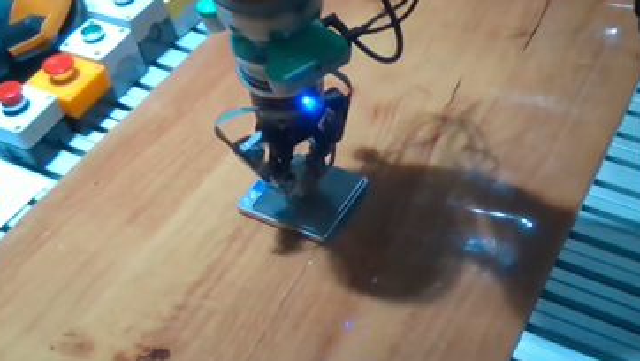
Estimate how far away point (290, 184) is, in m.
0.93
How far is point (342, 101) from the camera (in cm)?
90.4
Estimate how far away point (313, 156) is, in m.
0.95
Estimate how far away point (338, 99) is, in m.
0.90
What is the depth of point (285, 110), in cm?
81.8
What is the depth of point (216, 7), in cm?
72.4
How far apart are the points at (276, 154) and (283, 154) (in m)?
0.02
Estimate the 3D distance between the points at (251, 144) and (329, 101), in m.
0.10
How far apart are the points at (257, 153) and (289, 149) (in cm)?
3.5
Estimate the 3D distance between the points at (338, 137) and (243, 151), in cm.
12.0
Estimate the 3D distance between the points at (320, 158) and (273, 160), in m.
0.06
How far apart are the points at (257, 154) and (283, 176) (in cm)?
5.2
